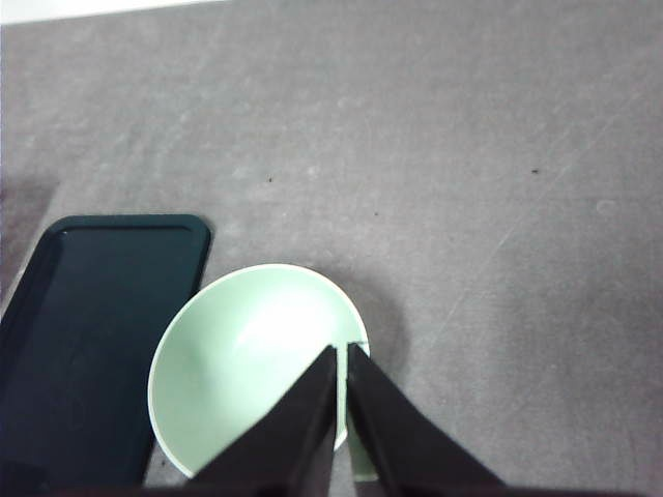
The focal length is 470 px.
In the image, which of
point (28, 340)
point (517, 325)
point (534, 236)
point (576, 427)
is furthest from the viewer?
point (28, 340)

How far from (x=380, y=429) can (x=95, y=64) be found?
0.628m

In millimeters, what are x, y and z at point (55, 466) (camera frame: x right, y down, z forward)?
(-197, 151, 323)

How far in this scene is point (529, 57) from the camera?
17.66 inches

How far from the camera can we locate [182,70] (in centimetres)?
53.4

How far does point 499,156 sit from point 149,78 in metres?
0.397

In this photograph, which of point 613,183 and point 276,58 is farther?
point 276,58

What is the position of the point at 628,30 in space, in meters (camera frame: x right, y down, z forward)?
(0.273, -0.206, 0.444)

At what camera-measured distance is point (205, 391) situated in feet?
1.102

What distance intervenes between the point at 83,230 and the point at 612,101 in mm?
481

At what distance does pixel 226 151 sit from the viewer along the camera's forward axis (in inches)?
17.95

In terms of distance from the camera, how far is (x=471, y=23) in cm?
48.8

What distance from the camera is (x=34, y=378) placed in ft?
1.183

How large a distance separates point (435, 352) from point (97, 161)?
0.385m

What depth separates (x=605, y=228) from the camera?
346mm

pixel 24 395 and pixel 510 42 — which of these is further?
pixel 510 42

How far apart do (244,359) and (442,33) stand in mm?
379

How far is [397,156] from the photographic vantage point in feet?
1.361

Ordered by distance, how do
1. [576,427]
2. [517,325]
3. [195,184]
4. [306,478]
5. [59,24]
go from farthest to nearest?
[59,24] > [195,184] > [517,325] > [576,427] > [306,478]

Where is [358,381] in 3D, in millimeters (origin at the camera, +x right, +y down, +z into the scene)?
(4, 29, 102)

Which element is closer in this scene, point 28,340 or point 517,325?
point 517,325

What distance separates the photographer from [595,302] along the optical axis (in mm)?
320

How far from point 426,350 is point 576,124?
0.775ft
